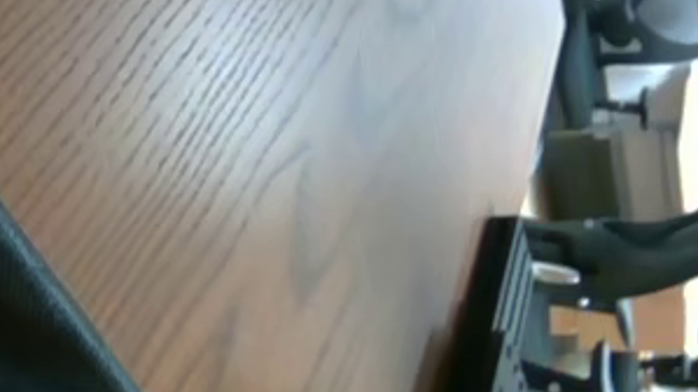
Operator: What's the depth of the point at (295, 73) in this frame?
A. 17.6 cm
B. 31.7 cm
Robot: B
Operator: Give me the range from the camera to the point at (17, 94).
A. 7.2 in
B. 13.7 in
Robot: A
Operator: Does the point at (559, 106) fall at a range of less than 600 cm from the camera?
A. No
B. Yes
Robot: B
